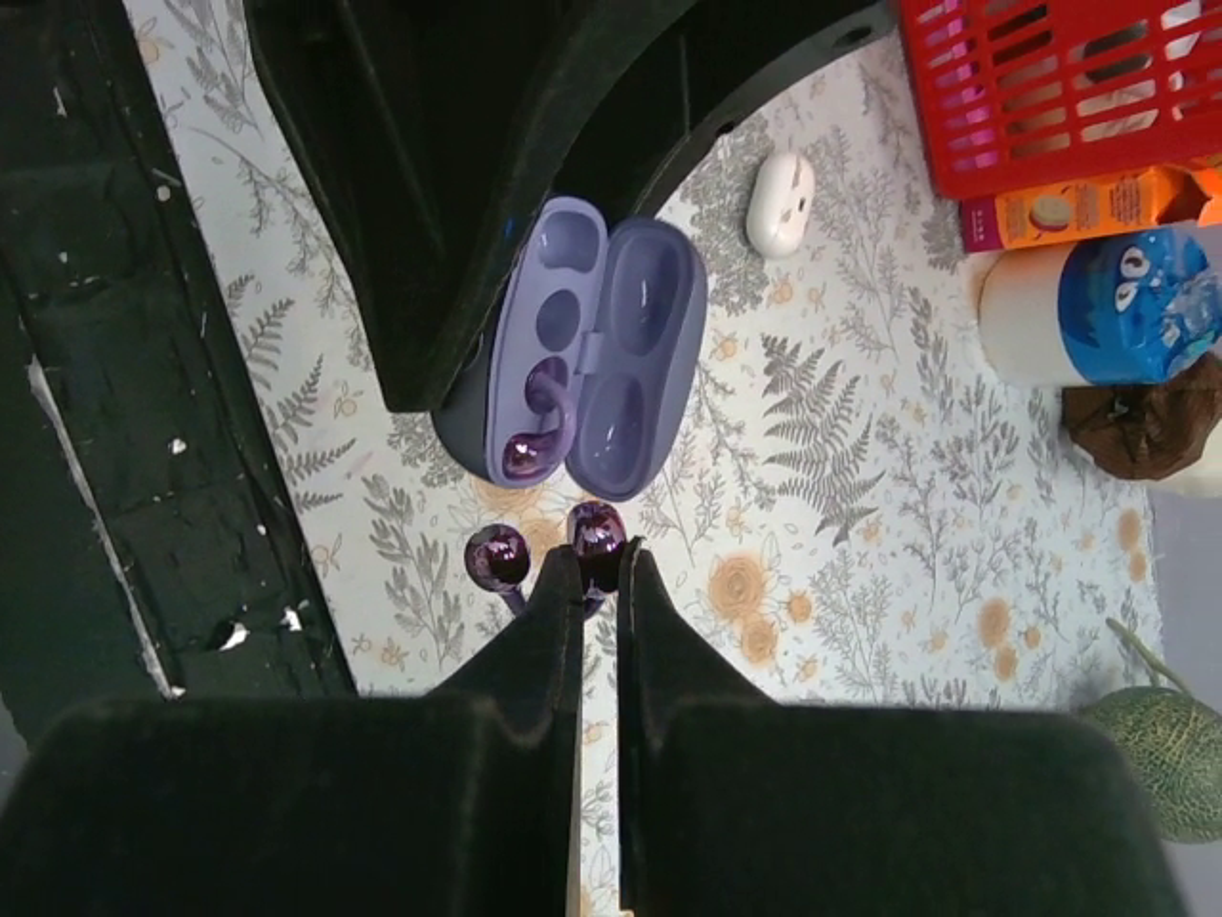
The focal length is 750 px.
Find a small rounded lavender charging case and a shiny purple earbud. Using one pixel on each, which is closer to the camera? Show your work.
Small rounded lavender charging case: at (604, 306), depth ≈ 16.6 cm
Shiny purple earbud: at (499, 553), depth ≈ 14.0 cm
Compare the depths: 14.0 < 16.6
Closer: shiny purple earbud
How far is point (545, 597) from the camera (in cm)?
11.4
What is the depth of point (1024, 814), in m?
0.031
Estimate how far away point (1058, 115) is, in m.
0.454
